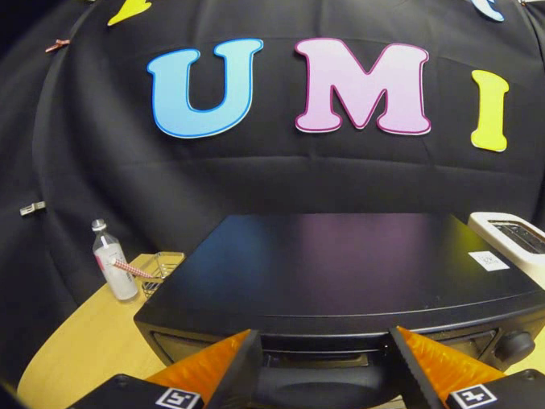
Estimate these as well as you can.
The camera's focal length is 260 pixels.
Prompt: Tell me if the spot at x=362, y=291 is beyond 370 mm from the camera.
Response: nope

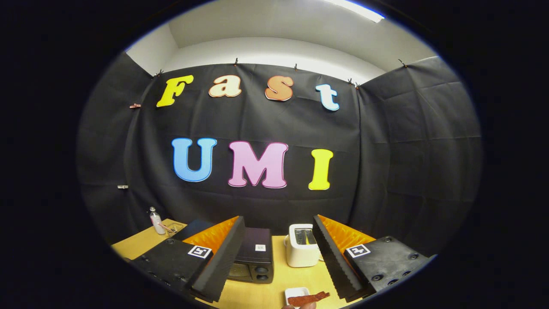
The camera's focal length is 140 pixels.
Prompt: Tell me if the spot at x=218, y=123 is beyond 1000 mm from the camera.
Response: nope

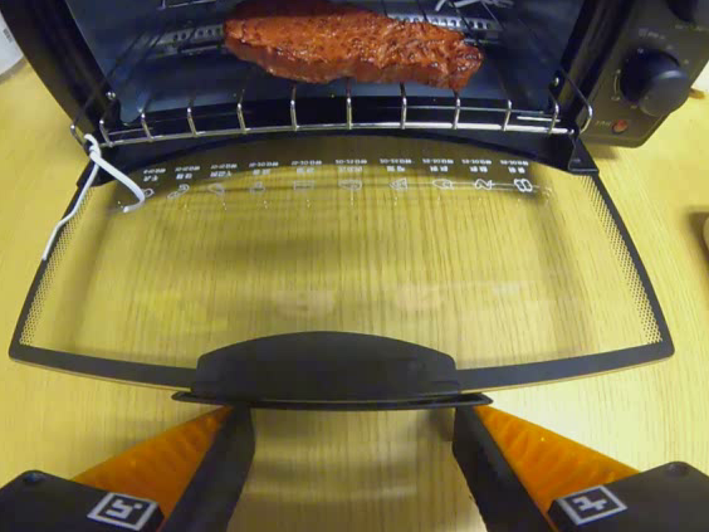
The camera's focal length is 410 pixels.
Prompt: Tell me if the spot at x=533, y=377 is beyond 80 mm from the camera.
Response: yep

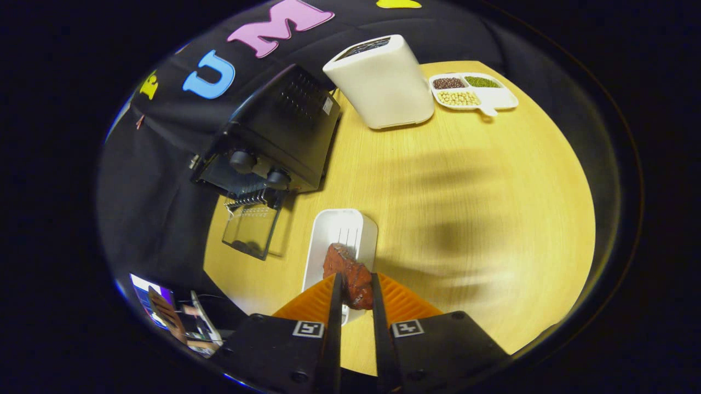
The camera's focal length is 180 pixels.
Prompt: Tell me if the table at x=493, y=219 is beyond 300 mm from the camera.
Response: nope

